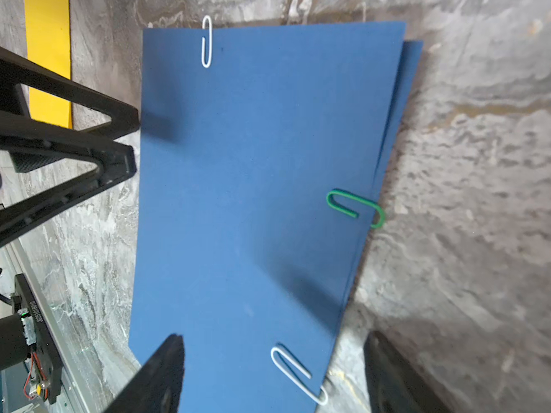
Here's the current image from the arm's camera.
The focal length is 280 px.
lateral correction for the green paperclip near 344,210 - 23 mm right
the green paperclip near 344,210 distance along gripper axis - 24 mm
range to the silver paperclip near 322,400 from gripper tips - 38 mm
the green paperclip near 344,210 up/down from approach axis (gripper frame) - 37 mm up
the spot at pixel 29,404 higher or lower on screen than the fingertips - lower
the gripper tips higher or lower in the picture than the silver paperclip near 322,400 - higher
